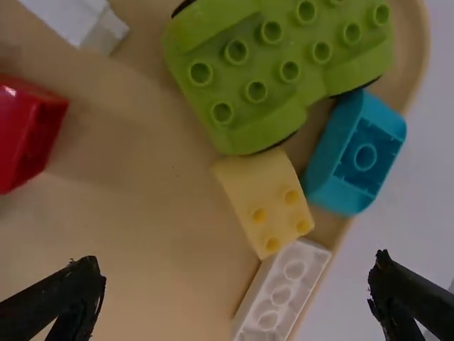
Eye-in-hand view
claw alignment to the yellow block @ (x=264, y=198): right 0.013 metres, up 0.009 metres
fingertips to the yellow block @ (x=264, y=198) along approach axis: 0.035 metres
